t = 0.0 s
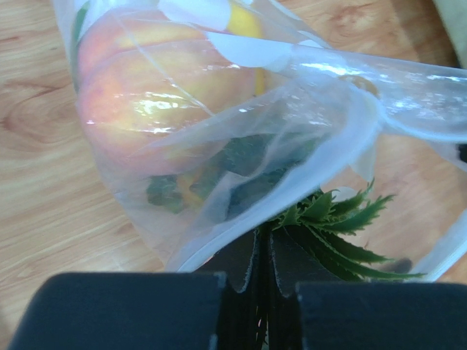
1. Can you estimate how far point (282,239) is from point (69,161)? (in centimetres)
approximately 21.1 centimetres
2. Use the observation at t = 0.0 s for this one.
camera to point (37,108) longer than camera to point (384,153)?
nope
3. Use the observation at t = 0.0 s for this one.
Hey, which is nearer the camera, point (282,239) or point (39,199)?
point (282,239)
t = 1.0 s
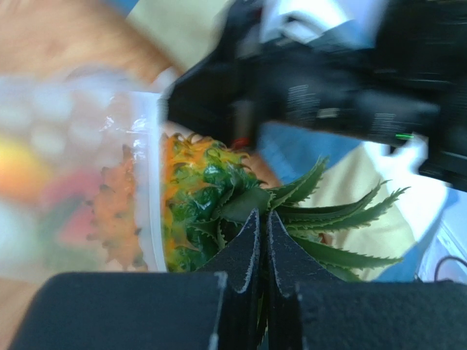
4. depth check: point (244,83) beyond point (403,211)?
nope
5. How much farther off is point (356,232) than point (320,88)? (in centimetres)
approximately 27.6 centimetres
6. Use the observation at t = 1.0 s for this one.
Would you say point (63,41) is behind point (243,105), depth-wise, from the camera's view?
yep
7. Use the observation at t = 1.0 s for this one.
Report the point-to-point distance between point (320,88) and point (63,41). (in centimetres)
approximately 40.3 centimetres
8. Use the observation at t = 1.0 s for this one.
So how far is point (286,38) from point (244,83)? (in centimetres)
approximately 3.9 centimetres
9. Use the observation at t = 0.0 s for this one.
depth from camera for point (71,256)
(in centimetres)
approximately 25.5 centimetres
